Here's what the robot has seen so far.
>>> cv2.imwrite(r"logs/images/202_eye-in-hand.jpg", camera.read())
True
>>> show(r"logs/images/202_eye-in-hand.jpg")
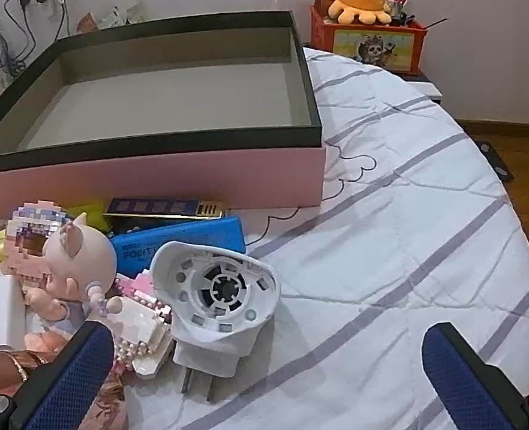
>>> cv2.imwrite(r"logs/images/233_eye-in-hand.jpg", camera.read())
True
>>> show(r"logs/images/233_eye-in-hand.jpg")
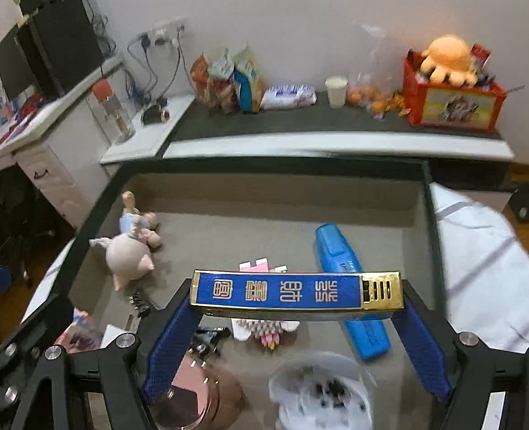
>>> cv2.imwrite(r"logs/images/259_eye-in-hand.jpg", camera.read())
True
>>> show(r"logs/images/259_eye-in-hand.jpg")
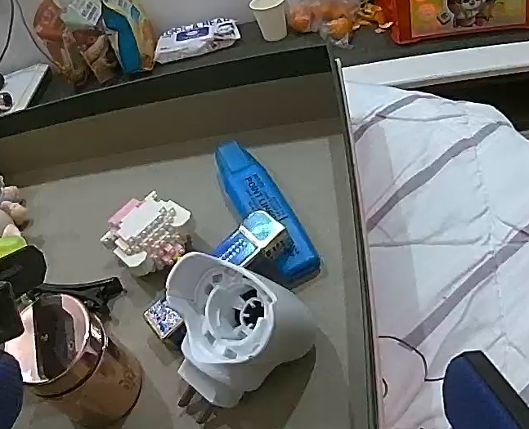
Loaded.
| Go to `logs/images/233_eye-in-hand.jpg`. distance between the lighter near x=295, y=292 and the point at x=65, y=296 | 214 mm. |
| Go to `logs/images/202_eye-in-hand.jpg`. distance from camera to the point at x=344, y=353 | 169 mm. |
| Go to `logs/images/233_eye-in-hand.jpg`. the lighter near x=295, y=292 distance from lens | 98 mm. |
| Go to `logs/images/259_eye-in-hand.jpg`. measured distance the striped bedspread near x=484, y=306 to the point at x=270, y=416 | 111 mm. |
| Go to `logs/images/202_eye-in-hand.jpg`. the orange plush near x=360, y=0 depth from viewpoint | 918 mm. |
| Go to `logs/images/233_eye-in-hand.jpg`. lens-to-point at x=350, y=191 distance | 219 mm. |
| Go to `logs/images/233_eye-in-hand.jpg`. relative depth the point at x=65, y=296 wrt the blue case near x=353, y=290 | 97 mm. |
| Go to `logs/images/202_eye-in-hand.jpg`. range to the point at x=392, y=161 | 266 mm. |
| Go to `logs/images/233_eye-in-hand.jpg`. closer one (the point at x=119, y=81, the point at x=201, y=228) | The point at x=201, y=228. |
